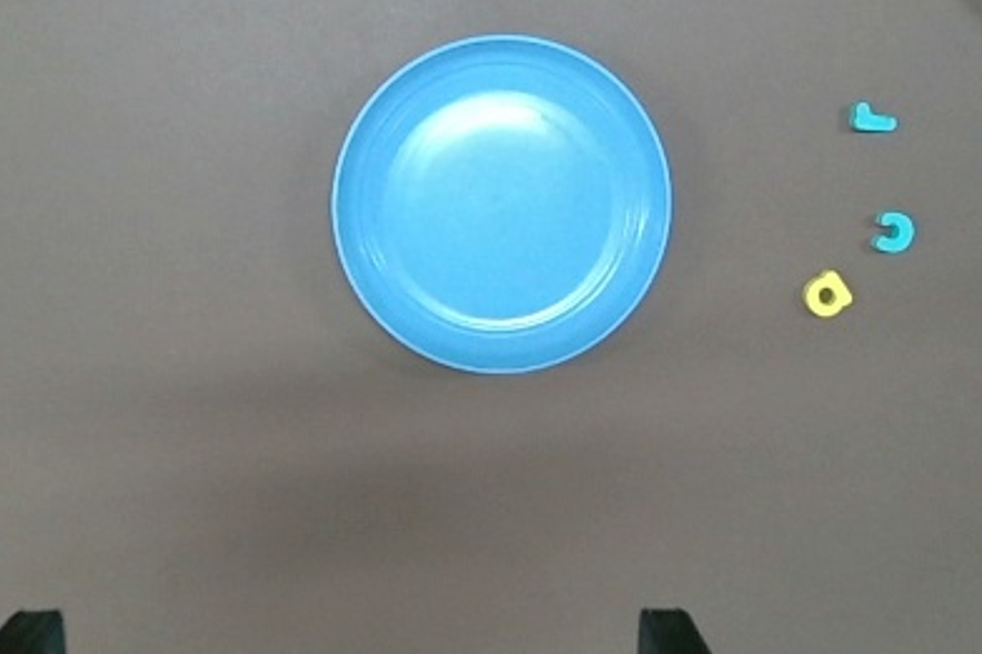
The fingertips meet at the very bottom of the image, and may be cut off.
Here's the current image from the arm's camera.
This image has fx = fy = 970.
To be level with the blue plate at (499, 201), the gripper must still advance 42.8 cm.
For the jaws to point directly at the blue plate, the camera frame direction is up.
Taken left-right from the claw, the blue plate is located 6.0 cm right.
